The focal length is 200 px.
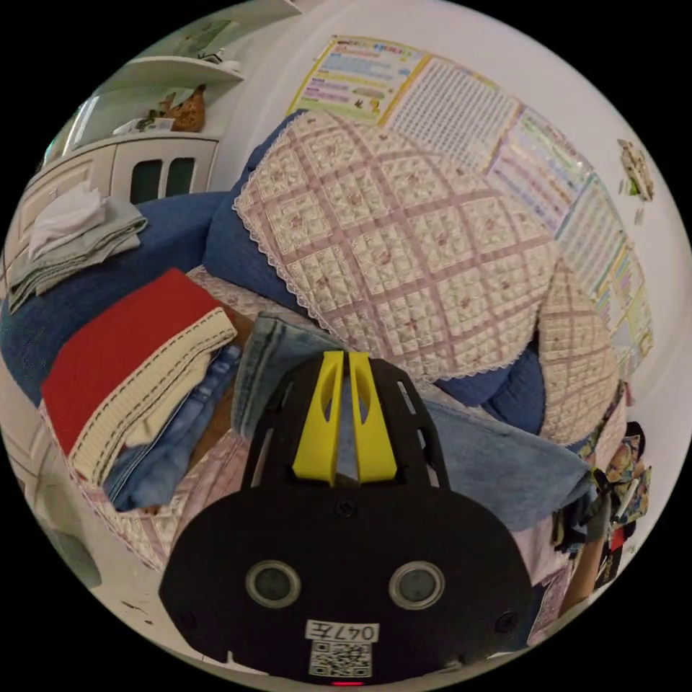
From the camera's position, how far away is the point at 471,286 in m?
0.56

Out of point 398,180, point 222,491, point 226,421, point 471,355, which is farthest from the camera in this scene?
point 471,355

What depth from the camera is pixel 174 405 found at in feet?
0.91

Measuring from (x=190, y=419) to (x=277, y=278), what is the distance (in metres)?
0.46

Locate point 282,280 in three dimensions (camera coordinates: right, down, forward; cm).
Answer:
(-20.1, -22.1, 58.4)

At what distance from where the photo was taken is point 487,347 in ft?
2.05

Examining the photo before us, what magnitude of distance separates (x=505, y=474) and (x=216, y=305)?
1.16m

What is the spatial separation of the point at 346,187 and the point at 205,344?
0.59m

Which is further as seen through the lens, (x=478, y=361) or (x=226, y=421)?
(x=478, y=361)

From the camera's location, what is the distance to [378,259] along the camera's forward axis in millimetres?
556

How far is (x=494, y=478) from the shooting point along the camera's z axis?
0.56 metres

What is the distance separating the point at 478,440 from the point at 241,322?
0.93 meters

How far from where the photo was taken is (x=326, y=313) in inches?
24.61

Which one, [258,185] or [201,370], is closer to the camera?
[201,370]

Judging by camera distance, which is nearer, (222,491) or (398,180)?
(222,491)

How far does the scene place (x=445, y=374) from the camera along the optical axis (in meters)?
0.66

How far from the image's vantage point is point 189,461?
28.1cm

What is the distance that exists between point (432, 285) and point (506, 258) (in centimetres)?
31.0

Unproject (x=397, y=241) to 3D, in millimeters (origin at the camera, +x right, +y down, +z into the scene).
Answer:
(147, -328, 541)

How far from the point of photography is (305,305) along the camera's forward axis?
0.61m

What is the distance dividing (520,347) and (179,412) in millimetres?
1086

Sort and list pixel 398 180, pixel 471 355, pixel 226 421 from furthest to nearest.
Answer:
pixel 471 355, pixel 398 180, pixel 226 421

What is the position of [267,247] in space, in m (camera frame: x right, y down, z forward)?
(-0.250, -0.321, 0.548)
